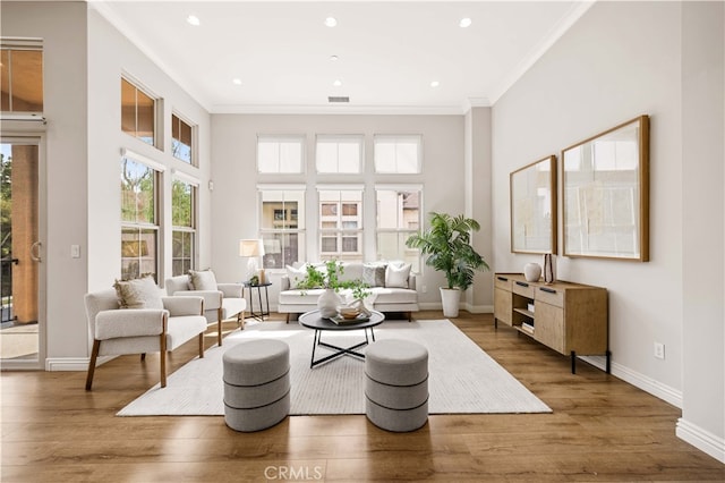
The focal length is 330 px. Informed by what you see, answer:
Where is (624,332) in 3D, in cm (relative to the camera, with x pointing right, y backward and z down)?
(228, -290, 79)

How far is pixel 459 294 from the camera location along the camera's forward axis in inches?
213

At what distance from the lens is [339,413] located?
2.35m

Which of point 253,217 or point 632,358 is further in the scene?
point 253,217

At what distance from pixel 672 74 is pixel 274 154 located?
530cm

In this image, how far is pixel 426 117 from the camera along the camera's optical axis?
19.9ft

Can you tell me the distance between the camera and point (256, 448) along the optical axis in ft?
6.44

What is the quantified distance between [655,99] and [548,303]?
1.89 meters

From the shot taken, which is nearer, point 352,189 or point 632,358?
point 632,358

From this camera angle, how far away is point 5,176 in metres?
3.22

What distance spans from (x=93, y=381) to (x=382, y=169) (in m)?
4.89

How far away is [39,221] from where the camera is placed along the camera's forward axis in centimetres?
323

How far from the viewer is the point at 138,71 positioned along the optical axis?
3980 millimetres

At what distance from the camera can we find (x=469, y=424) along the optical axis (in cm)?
221

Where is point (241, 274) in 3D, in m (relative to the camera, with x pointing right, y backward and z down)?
(-2.14, -5.93, 0.59)

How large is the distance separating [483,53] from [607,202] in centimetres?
250

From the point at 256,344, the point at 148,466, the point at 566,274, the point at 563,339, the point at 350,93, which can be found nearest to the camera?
the point at 148,466

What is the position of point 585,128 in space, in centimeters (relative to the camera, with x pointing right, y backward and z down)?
(224, -336, -113)

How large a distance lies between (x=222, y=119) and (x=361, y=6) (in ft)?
11.8

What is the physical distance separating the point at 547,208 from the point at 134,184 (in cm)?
495

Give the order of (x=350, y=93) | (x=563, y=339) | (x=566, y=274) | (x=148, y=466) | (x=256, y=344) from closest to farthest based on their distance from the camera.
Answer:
(x=148, y=466) < (x=256, y=344) < (x=563, y=339) < (x=566, y=274) < (x=350, y=93)

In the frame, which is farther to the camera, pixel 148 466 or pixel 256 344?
pixel 256 344

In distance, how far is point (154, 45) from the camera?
4059 mm
